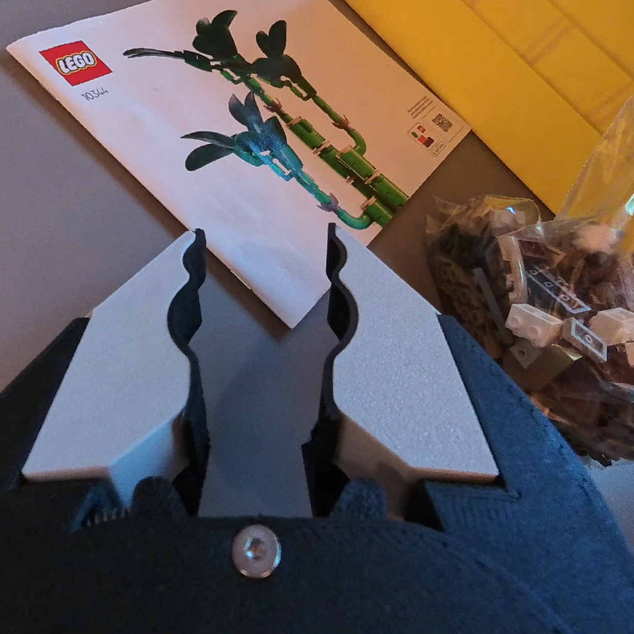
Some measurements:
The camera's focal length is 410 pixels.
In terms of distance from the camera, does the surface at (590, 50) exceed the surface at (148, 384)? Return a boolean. true
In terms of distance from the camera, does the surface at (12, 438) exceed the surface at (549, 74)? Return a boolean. false
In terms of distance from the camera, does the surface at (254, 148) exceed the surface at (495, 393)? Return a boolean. true
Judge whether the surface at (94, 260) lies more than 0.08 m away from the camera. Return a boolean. true
